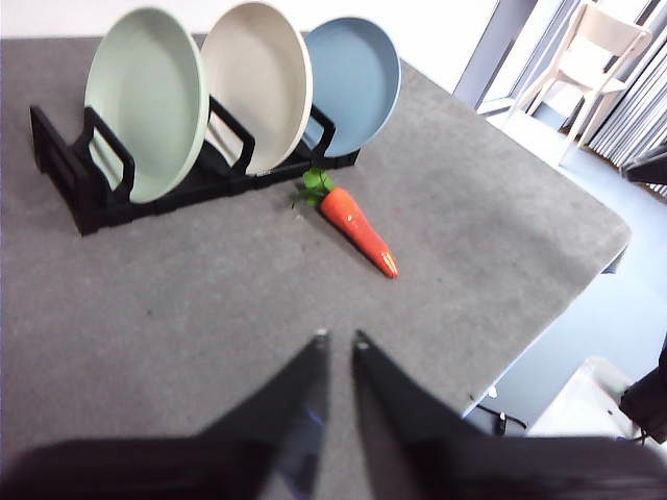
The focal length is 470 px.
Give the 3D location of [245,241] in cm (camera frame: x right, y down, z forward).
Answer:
(-11.1, -1.1, 54.6)

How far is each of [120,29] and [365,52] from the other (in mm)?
322

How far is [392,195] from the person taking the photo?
710 mm

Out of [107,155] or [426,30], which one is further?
[426,30]

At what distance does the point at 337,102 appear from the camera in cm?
69.2

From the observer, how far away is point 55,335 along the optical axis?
0.401m

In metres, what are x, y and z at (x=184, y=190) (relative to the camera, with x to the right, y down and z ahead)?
(-0.180, -0.070, 0.547)

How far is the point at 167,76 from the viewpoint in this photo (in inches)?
19.80

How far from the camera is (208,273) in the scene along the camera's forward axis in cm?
49.8

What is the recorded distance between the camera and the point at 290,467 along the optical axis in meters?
0.083

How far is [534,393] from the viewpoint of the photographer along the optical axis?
1.620 metres

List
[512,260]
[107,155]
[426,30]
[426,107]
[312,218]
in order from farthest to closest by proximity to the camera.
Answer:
[426,30] → [426,107] → [512,260] → [312,218] → [107,155]

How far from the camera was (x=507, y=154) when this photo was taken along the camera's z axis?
0.943m

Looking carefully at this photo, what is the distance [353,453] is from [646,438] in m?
0.342

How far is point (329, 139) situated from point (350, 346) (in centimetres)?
31.2

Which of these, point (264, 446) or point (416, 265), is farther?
point (416, 265)

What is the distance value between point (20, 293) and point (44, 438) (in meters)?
0.139
